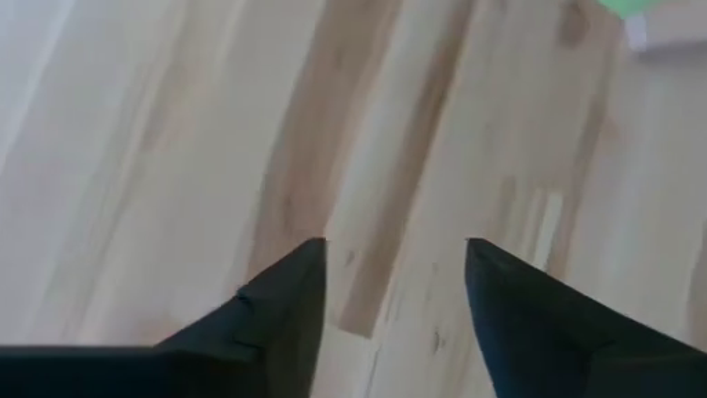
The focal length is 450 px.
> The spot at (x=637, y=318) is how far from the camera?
27.5 centimeters
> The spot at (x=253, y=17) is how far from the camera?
26.5 centimeters
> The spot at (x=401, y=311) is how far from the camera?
26.4 centimeters
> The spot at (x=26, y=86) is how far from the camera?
25.2 centimeters
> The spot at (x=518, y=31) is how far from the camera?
27.8 centimeters
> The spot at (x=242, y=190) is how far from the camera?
26.0 centimeters
